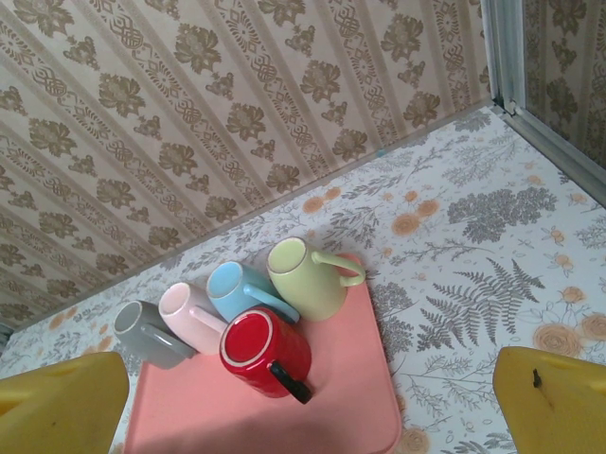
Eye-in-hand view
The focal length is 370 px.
(1) Answer with one object name: which is closer to the gripper's fingertips, the light blue mug located at 237,288 or the red mug located at 263,352? Return JSON.
Solution: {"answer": "red mug"}
(2) Would moving right or moving left take the gripper away from the light pink mug located at 187,312? Return JSON.
Solution: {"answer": "right"}
